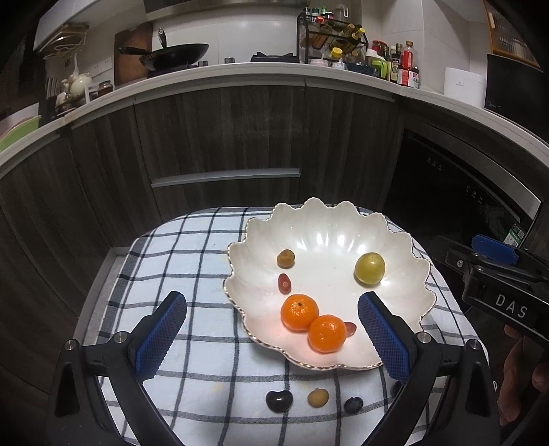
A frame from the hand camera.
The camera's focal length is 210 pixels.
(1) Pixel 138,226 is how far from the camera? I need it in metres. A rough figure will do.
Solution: 0.84 m.
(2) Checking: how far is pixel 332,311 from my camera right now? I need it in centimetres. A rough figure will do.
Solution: 27 cm.
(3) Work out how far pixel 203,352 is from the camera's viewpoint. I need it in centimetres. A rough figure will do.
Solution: 22 cm.
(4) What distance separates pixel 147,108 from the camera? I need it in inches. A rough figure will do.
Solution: 21 in.
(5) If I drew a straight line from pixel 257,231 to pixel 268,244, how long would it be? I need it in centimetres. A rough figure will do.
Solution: 3 cm.
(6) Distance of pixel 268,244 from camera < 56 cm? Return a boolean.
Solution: True
